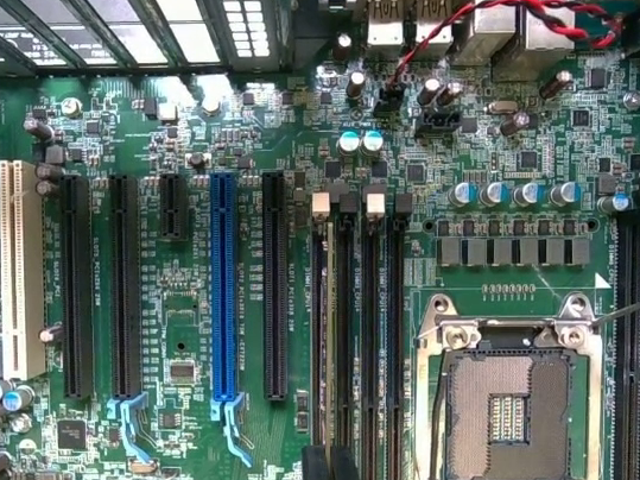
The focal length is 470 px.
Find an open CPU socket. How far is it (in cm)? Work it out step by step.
Position in the image: (505, 421)
Edges: (416, 409), (602, 409)
Apparent size = 602 − 416 = 186 px
True size ≈ 7.8 cm
Depth = focal length × true size ÷ apparent size = 470 × 7.8 ÷ 186 = 19.7 cm
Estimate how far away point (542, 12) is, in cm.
9.1
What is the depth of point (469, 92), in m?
0.190
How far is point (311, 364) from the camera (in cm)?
19.4
